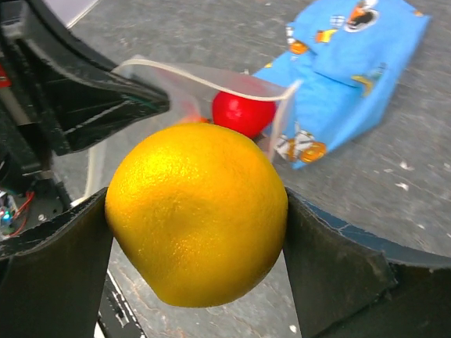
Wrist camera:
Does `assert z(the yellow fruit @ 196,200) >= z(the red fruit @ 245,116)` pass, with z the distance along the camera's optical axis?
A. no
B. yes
A
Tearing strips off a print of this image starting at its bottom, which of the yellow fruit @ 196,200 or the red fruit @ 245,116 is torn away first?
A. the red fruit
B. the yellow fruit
B
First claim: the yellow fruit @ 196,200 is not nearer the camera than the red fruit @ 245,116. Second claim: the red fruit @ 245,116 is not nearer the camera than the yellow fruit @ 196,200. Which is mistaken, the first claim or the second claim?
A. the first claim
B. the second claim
A
